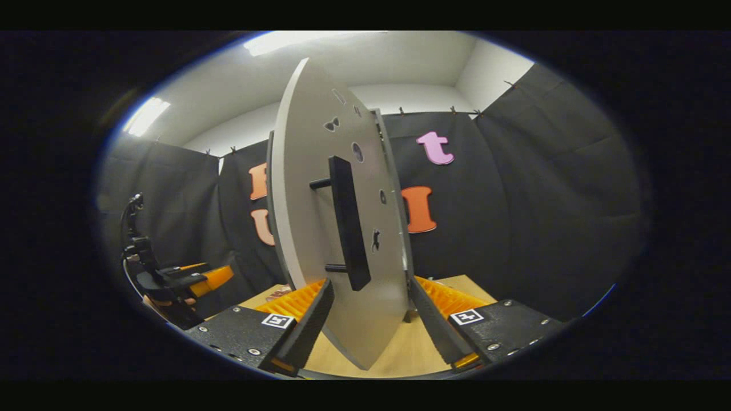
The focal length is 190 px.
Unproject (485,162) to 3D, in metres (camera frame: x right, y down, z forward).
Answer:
(0.791, -0.360, 0.978)

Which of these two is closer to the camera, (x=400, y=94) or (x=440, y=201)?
(x=440, y=201)

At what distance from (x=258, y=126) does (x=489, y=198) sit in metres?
2.578

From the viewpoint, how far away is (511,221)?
883mm

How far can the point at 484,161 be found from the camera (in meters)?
0.981

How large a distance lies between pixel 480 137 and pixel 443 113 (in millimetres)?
339

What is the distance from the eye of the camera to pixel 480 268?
92.1 cm

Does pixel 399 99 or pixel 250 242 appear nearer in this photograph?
pixel 250 242

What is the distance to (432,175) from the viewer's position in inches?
40.36

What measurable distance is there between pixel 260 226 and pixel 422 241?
1033 mm

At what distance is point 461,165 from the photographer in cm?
100.8

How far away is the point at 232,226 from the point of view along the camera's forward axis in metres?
1.012

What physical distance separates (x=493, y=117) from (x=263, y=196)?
1710 mm

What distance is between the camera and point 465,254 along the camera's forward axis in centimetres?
94.6

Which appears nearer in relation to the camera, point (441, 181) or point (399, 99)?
point (441, 181)

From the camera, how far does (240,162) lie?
1.115 metres

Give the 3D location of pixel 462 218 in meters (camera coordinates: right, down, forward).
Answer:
(0.570, 0.059, 0.972)

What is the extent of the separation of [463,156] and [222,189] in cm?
171.5

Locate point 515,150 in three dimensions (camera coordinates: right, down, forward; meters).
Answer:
(0.906, -0.413, 0.766)

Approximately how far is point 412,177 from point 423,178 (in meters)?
0.067

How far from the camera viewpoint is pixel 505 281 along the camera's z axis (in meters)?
0.865
